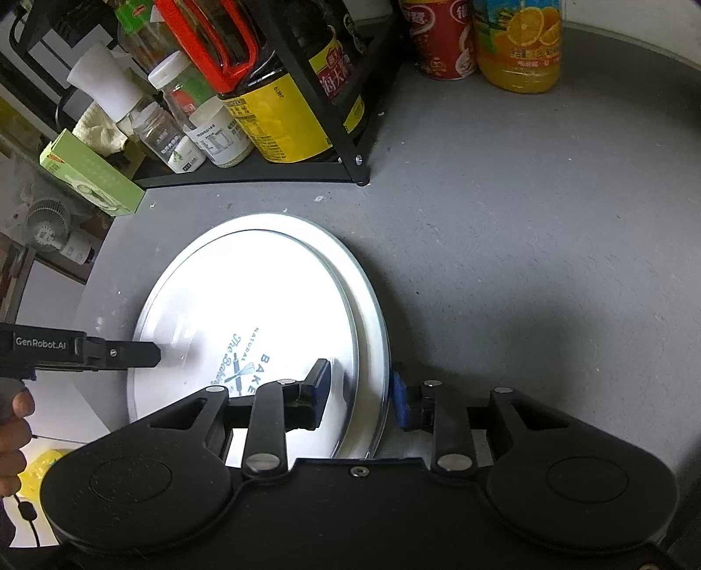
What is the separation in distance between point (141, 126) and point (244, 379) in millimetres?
284

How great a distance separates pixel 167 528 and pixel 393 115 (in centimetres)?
30.5

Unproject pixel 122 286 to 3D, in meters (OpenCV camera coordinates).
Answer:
(-0.288, -0.003, 0.317)

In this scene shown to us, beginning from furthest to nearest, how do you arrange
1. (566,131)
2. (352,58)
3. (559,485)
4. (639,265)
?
(352,58) → (566,131) → (639,265) → (559,485)

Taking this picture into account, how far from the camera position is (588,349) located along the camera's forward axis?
153 millimetres

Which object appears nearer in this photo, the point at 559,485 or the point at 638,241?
the point at 559,485

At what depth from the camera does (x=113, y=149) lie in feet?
1.072

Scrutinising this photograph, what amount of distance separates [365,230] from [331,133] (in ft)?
0.238

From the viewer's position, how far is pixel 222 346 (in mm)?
191

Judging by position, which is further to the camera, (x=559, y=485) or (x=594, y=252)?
(x=594, y=252)

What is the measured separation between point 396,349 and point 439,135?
17.3 centimetres

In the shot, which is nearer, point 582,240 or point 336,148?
point 582,240

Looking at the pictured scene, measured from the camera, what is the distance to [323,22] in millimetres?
171

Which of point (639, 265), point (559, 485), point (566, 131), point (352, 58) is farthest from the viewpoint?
point (352, 58)

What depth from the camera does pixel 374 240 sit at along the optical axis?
0.224 metres

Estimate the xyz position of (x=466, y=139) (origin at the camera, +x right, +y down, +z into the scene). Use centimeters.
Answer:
(8.4, -11.9, 23.0)

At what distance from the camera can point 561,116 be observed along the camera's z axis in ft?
0.686

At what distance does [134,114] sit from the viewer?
0.259 m

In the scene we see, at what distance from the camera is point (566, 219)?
183 mm

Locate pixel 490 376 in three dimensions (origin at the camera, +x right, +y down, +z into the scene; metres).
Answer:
(0.073, 0.049, 0.169)

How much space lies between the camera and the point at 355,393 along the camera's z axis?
5.31 inches

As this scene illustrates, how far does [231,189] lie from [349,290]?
0.214 metres
